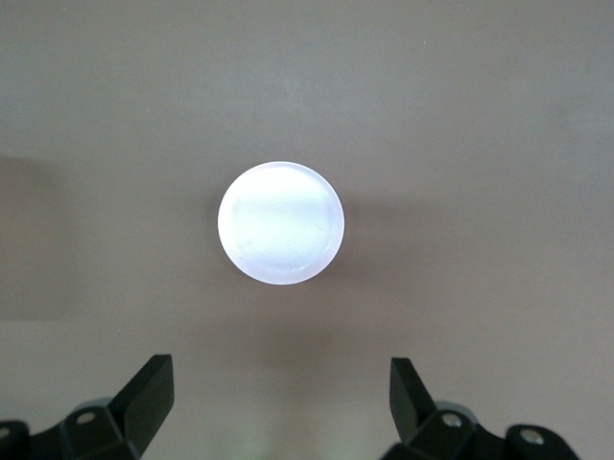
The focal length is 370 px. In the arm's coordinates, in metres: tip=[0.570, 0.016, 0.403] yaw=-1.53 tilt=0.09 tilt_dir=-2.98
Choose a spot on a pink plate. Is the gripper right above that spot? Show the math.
Pink plate: pixel (280, 223)
Going straight down, the gripper lands at: (296, 218)
Error right in the picture ~ -0.023 m
Error up in the picture ~ -0.008 m
Picture right, in the arm's axes = (cos(yaw), sin(yaw)) = (cos(-1.53), sin(-1.53)) = (0.041, -0.999)
Picture up, in the arm's axes = (-sin(yaw), cos(yaw)) = (0.999, 0.041)
Move = error right * picture right + error up * picture up = -0.023 * (0.041, -0.999) + (-0.008) * (0.999, 0.041) = (-0.009, 0.023) m
New position = tip + move = (0.570, 0.016) + (-0.009, 0.023) = (0.561, 0.039) m
Distance to move = sqrt((-0.009)**2 + 0.023**2) = 0.025 m
Lined up (within 0.02 m)? 0.025 >= 0.02, so no
